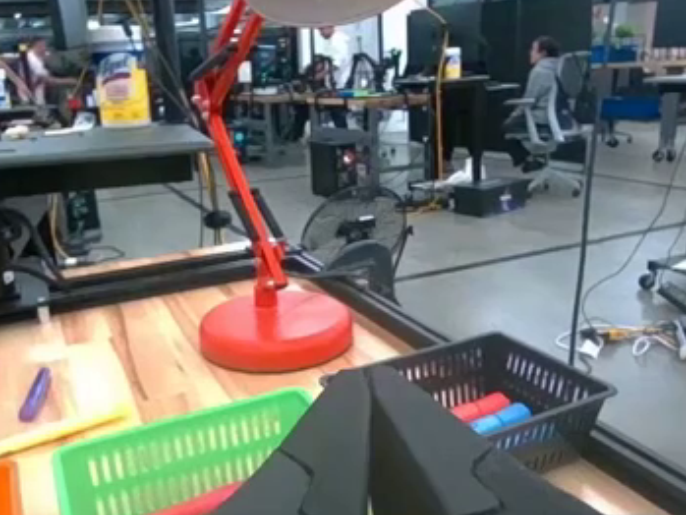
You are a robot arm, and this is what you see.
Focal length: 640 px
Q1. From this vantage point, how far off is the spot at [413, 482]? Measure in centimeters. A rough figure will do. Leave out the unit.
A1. 8

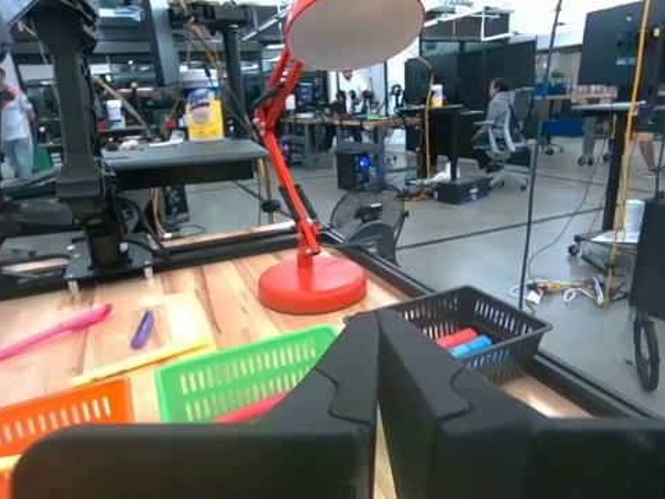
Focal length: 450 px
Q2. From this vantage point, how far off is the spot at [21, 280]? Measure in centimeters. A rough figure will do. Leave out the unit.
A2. 67

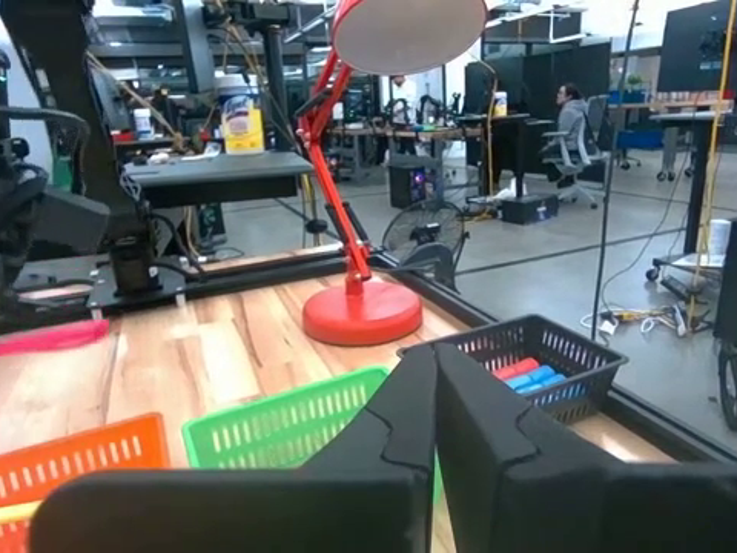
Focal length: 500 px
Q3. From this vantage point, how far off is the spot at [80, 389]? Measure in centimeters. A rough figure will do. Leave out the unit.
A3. 51

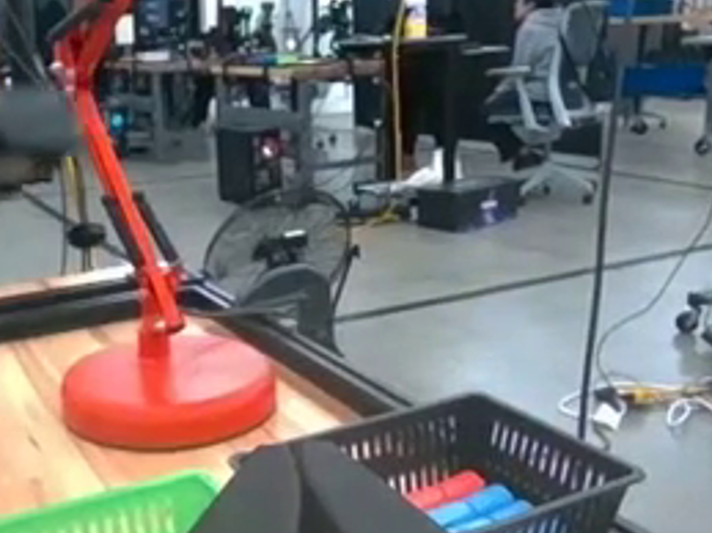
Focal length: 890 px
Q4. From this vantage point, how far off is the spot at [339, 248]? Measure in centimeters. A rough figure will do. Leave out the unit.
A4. 350

